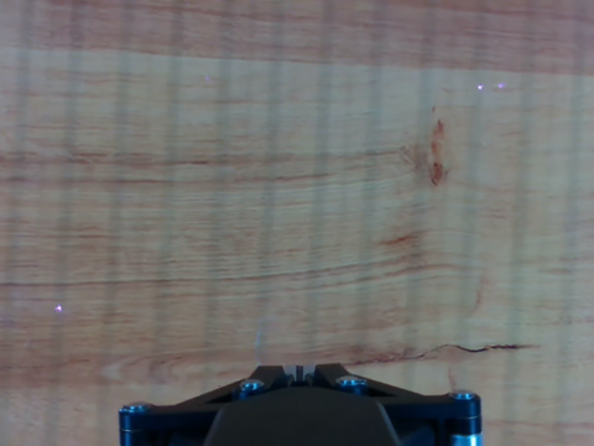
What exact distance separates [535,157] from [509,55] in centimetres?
8.4

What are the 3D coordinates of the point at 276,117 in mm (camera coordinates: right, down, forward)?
(-16, -85, 449)

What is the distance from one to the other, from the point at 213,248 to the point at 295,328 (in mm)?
91

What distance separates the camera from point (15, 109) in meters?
0.451

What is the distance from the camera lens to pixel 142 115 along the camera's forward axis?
0.450 meters

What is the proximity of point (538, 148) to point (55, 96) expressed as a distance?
0.387m

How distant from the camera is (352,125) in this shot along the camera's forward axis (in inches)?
17.62

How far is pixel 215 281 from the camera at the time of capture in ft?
1.462

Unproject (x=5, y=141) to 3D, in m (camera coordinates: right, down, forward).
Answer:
(-0.232, -0.064, 0.451)

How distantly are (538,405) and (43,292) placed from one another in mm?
402

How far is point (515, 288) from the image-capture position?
0.442 m

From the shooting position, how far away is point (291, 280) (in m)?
0.445

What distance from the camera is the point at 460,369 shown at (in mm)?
441

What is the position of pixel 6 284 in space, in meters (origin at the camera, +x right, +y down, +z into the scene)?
(-0.230, 0.049, 0.448)

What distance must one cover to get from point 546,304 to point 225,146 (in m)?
0.284

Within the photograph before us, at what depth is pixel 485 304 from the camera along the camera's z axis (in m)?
0.442

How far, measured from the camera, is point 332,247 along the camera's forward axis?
0.445m

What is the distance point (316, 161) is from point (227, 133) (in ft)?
0.246
